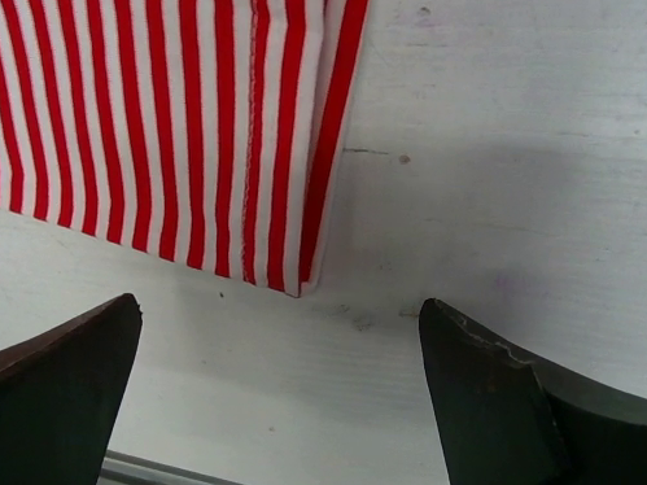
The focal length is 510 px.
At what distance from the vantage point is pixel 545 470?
7.5 centimetres

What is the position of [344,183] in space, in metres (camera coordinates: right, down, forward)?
(0.006, -0.016, 0.140)

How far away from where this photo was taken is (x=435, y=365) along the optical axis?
0.14 metres

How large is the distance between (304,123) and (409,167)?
0.03 metres

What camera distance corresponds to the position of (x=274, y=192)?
0.15 meters

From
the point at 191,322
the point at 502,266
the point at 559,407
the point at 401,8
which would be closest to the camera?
the point at 559,407

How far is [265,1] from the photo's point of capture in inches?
4.82

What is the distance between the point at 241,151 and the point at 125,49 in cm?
4.1

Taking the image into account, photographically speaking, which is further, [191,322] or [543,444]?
[191,322]

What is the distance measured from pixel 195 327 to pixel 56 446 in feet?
0.28

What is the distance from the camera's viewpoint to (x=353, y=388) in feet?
0.57

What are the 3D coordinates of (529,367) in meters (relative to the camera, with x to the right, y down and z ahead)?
(0.037, 0.023, 0.093)

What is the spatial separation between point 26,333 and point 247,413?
0.10m

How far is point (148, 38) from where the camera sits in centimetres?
13.3

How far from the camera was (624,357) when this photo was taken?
0.472 ft

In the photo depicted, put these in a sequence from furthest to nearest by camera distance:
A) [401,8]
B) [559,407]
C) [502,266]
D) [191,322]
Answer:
[191,322] → [502,266] → [401,8] → [559,407]

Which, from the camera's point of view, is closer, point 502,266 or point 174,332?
point 502,266

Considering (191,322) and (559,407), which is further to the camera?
(191,322)

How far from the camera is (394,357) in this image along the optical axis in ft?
0.54

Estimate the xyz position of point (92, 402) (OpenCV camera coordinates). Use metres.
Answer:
(-0.053, 0.036, 0.112)

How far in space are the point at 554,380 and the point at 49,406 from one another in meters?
0.09

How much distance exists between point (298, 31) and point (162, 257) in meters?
0.09

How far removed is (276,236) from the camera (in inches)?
5.98
